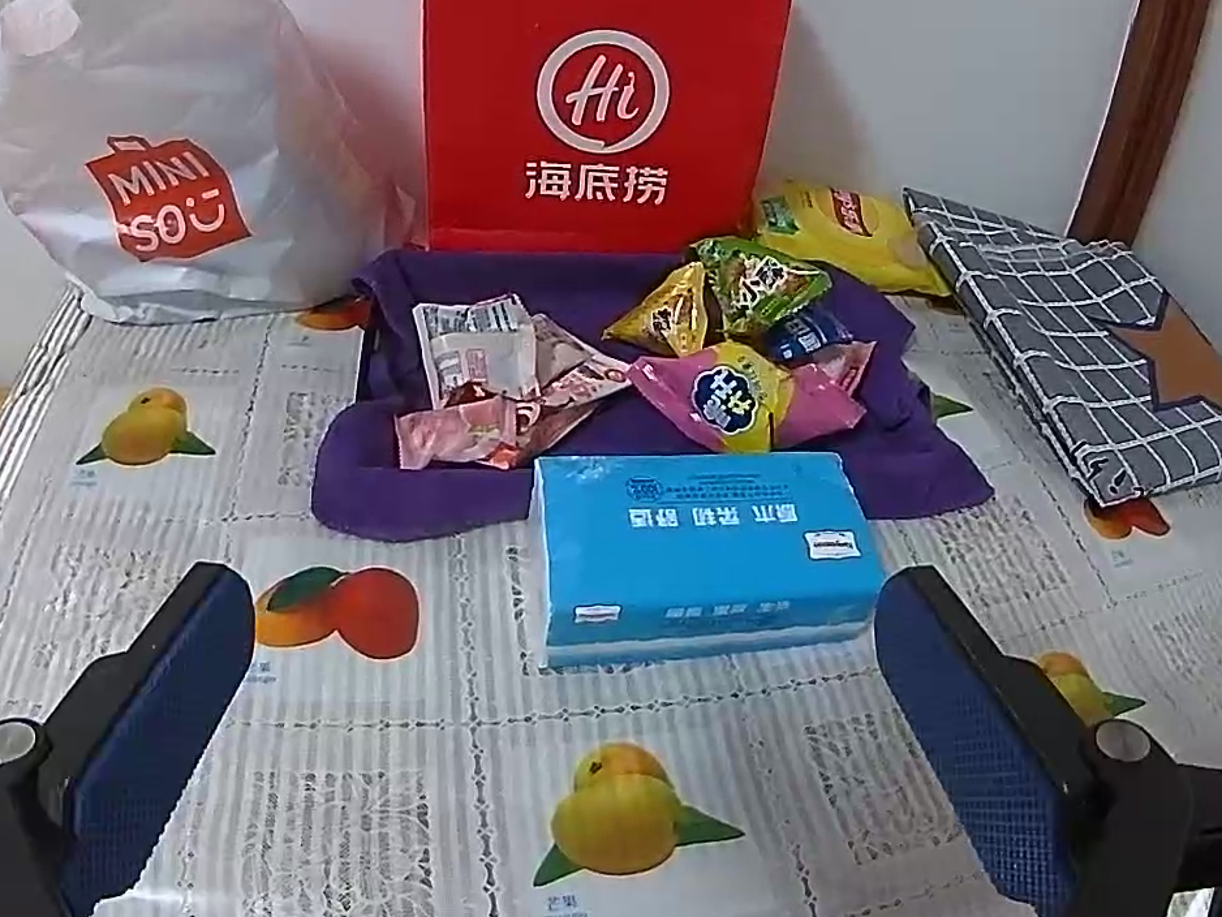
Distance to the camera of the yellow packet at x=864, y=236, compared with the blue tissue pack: farther.
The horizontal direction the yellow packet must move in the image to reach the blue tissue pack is left.
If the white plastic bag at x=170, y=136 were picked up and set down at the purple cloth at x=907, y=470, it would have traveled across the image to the right.
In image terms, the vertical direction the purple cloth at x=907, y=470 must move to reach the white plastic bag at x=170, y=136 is up.
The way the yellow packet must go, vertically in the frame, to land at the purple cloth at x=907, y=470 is down.
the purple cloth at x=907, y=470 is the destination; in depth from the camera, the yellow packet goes closer
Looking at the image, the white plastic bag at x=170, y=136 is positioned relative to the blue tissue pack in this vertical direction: up.
